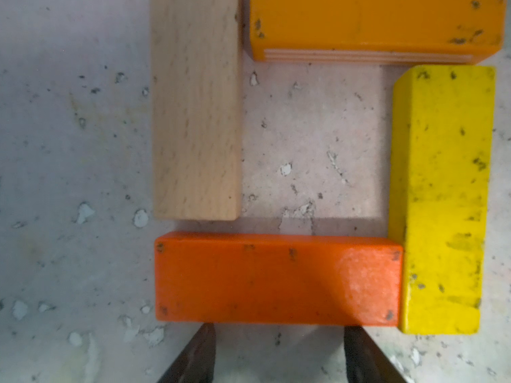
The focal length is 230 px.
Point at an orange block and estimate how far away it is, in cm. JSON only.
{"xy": [225, 278], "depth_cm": 8.1}
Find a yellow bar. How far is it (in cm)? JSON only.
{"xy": [443, 97], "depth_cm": 7.8}
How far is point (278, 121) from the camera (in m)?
0.088
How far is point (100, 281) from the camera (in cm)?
9.1
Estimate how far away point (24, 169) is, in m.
0.087
